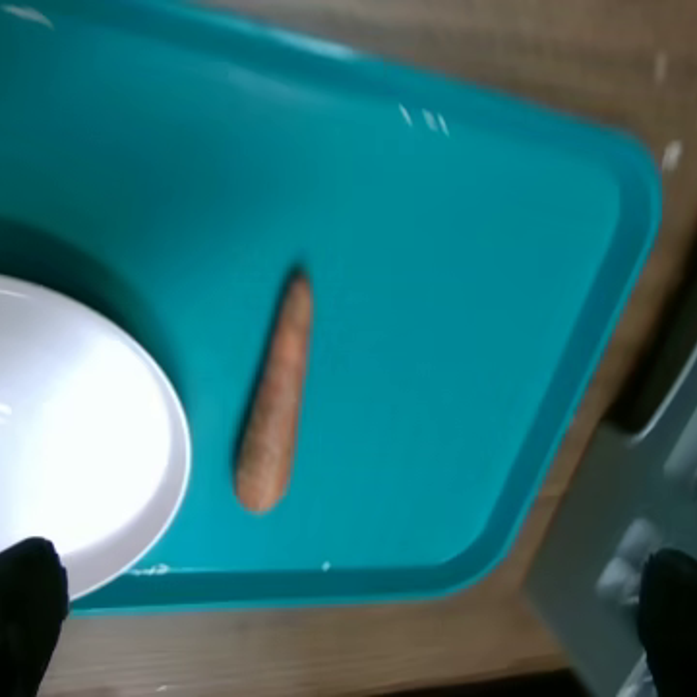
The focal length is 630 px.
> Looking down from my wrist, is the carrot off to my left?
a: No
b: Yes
b
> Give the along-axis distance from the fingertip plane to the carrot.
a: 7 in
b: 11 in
a
